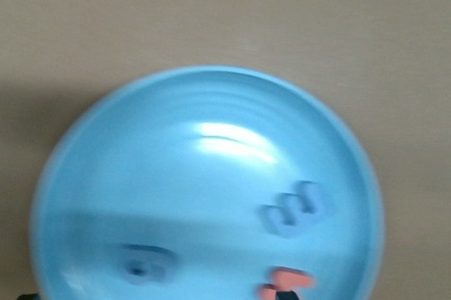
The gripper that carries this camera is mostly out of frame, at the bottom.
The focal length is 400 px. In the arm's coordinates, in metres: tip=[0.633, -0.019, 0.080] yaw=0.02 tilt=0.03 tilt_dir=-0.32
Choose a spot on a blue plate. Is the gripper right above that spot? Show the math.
Blue plate: pixel (209, 190)
Going straight down, the gripper lands at: (162, 234)
Offset right in the image ≈ 0.029 m
Offset up in the image ≈ 0.027 m
Image right, in the arm's axes = (cos(yaw), sin(yaw)) = (cos(0.02), sin(0.02)) = (1.000, 0.020)
Image up, in the arm's axes = (-sin(yaw), cos(yaw)) = (-0.020, 1.000)
Move = offset right * image right + offset up * image up = 0.029 * (1.000, 0.020) + 0.027 * (-0.020, 1.000) = (0.028, 0.028) m
Goal = tip + move = (0.633, -0.019) + (0.028, 0.028) = (0.661, 0.009) m
Distance to move = sqrt(0.028^2 + 0.028^2) = 0.040 m
Lined up (within 0.02 m)? 0.040 >= 0.02, so no
